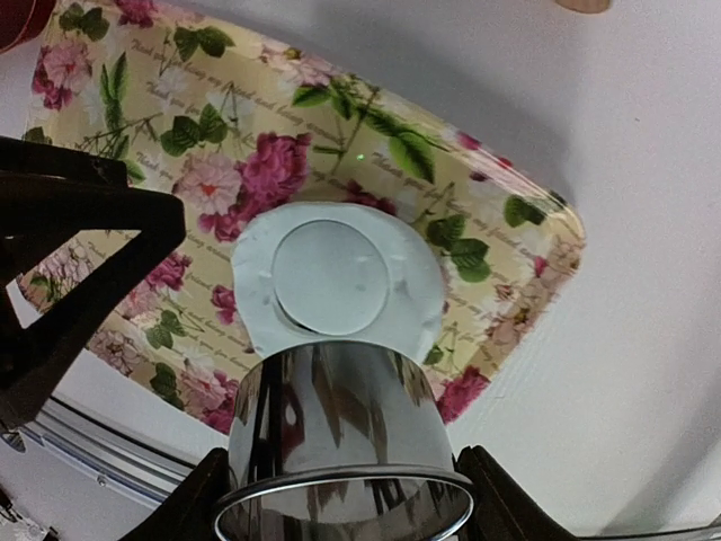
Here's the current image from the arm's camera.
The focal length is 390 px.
The photo places pixel (453, 322) at a depth of 18 centimetres.
The photo places pixel (516, 176) at a depth of 14 centimetres.
The photo places pixel (160, 236) at a depth of 11 centimetres.
The photo places pixel (628, 98) at a depth of 13 centimetres.
The photo places pixel (464, 442) at a depth of 22 centimetres.
The photo places pixel (90, 233) at a depth of 19 centimetres.
From the lens, pixel (459, 21) is about 13 centimetres away.
